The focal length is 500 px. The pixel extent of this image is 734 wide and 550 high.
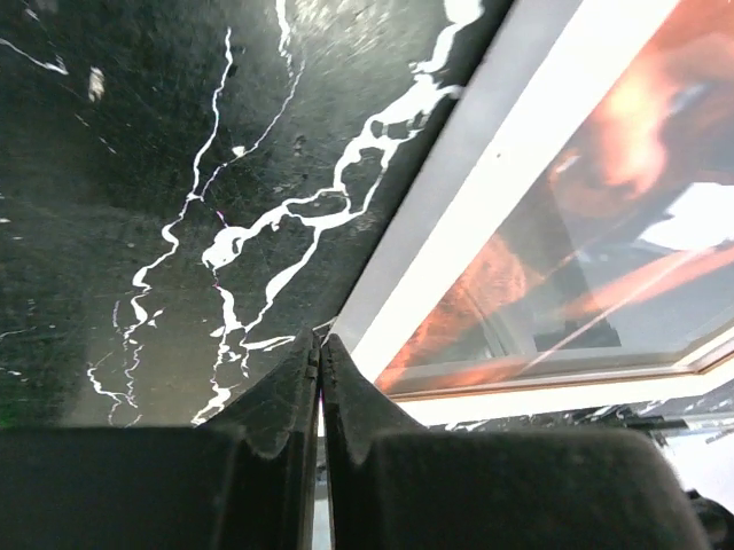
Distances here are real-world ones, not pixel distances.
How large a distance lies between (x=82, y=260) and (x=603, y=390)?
338mm

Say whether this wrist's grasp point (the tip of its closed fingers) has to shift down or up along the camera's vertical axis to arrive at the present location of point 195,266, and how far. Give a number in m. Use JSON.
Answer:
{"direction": "up", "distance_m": 0.022}

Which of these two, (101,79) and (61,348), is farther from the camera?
(61,348)

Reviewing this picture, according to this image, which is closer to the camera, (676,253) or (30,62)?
(30,62)

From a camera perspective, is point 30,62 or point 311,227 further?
point 311,227

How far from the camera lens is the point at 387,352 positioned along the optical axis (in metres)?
0.210

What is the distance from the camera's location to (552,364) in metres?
0.314

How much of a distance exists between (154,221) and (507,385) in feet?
0.800

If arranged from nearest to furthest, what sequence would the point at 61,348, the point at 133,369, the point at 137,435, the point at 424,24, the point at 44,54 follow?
1. the point at 137,435
2. the point at 44,54
3. the point at 424,24
4. the point at 61,348
5. the point at 133,369

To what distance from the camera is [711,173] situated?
19.5cm

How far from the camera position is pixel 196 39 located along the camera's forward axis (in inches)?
4.07

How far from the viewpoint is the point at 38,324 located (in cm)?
15.8

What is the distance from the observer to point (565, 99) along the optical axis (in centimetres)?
12.4

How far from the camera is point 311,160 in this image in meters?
0.139

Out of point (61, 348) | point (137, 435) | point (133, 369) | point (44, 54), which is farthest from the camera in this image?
point (133, 369)

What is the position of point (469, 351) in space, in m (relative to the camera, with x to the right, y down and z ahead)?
(0.052, 0.039, 0.259)

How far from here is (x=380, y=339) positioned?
0.198 meters

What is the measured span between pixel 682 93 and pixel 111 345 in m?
0.208

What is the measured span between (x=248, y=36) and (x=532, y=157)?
0.260 feet

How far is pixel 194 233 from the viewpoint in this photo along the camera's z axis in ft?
0.482

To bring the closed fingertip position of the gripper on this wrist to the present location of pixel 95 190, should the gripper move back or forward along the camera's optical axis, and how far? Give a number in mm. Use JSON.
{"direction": "back", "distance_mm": 24}

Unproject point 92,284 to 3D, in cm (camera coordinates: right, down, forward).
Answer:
(-8.8, 0.3, 15.1)

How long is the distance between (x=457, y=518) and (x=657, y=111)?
0.165m

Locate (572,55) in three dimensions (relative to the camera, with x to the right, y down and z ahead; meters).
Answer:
(0.046, -0.049, 0.115)

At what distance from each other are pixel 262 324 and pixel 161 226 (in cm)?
6.9

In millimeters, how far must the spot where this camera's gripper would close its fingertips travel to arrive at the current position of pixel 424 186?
56

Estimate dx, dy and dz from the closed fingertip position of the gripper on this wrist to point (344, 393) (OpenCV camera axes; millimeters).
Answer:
(10, 3, -55)
